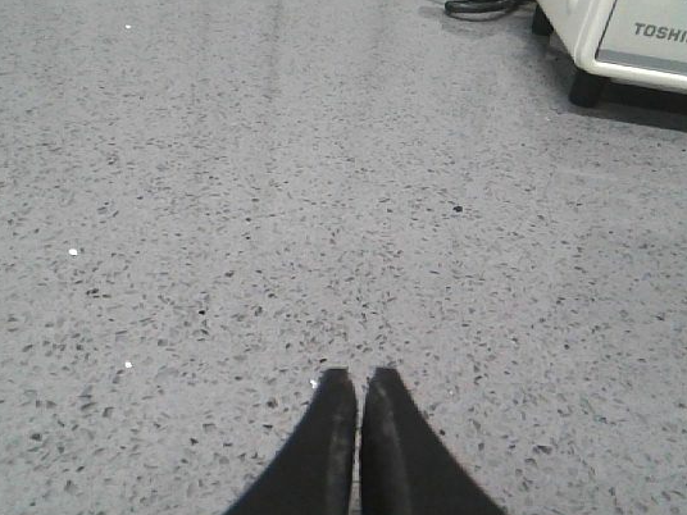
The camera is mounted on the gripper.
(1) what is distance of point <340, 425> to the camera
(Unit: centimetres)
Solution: The camera is separated from point <340, 425> by 9.1 centimetres.
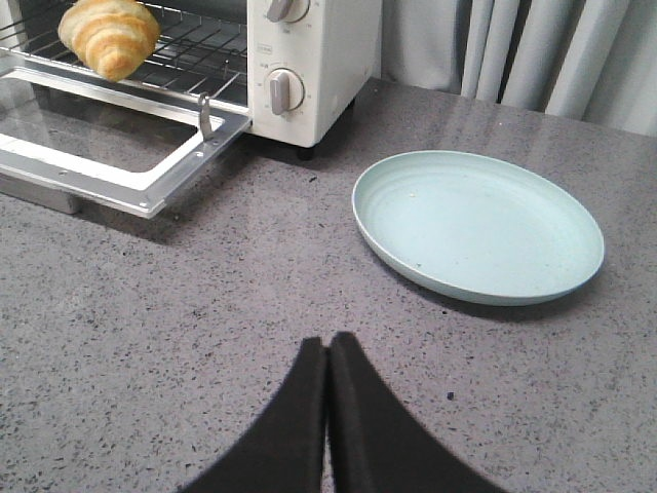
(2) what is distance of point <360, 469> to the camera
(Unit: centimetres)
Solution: The camera is separated from point <360, 469> by 6.5 centimetres.
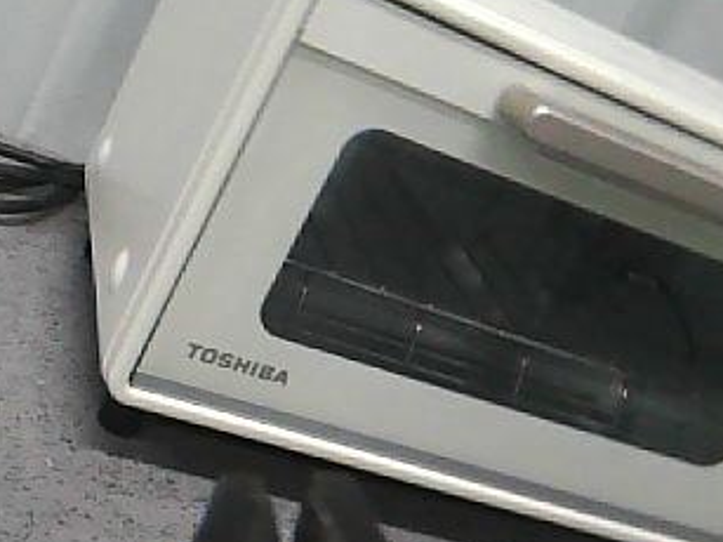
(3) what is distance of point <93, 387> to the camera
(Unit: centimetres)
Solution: The camera is separated from point <93, 387> by 46.0 centimetres.
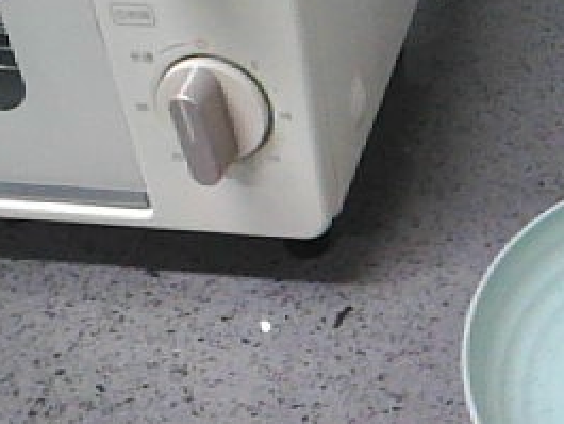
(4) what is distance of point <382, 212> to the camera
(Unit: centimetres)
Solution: The camera is separated from point <382, 212> by 41.3 centimetres.
